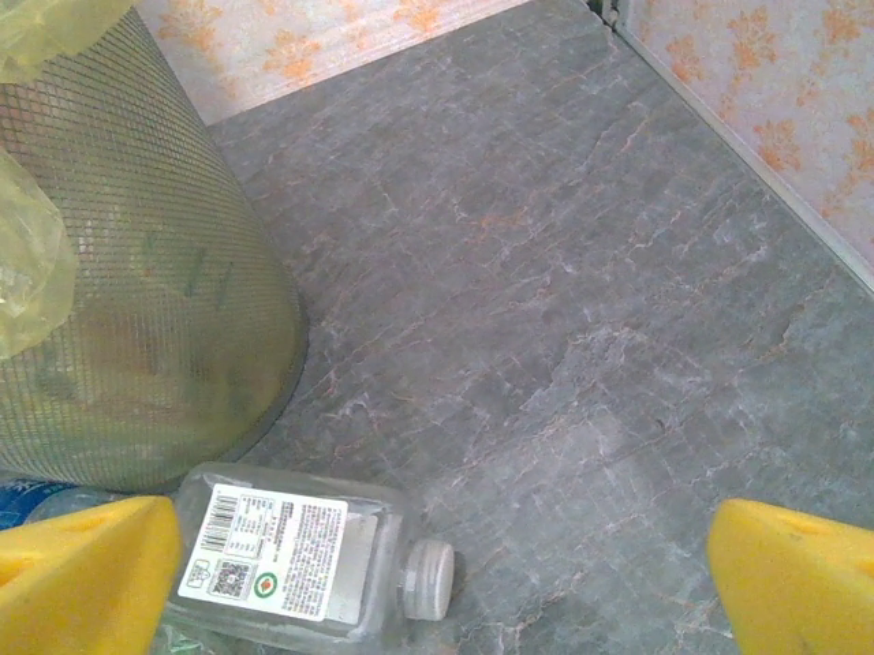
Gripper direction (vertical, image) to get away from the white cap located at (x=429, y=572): up.
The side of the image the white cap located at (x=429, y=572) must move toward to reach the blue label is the left.
